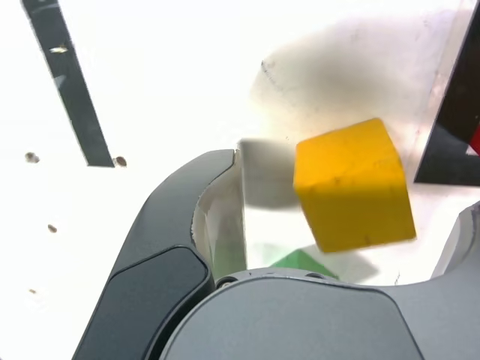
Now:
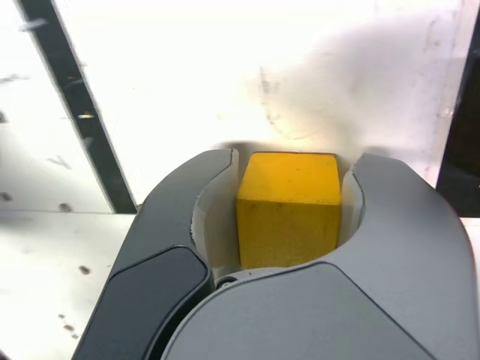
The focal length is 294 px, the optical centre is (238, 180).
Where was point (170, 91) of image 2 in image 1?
[157, 26]
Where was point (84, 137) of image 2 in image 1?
[55, 75]
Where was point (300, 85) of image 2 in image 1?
[299, 29]
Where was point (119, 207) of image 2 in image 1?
[94, 158]
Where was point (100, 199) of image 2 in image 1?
[72, 149]
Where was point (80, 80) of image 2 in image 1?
[54, 5]
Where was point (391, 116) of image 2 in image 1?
[389, 72]
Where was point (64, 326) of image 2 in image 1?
[28, 289]
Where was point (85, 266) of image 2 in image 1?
[52, 224]
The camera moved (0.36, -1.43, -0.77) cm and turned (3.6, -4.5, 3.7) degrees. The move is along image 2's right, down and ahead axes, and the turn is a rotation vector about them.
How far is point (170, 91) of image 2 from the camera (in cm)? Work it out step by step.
Same point in image 1: (157, 26)
Lens distortion: small
Without the rotation = (157, 26) rotated by (-3.6, 4.5, -3.7) degrees = (175, 56)
Disparity in y = 56 - 91 = -35 px
Pixels from centre = 56 - 180 = -124 px
Depth = (focal length * move down - pixels from centre * move ahead) / disparity = (294 * (-1.43) - (-124) * (-0.77)) / (-35) = (-420.42 - 95.48) / (-35) = -515.9 / (-35) = 14.7 cm
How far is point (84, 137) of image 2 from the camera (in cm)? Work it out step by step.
Same point in image 1: (55, 75)
Lens distortion: small
Without the rotation = (55, 75) rotated by (-3.6, 4.5, -3.7) degrees = (83, 110)
Disparity in y = 110 - 137 = -27 px
Pixels from centre = 110 - 180 = -70 px
Depth = (focal length * move down - pixels from centre * move ahead) / disparity = (294 * (-1.43) - (-70) * (-0.77)) / (-27) = (-420.42 - 53.9) / (-27) = -474.32 / (-27) = 17.6 cm
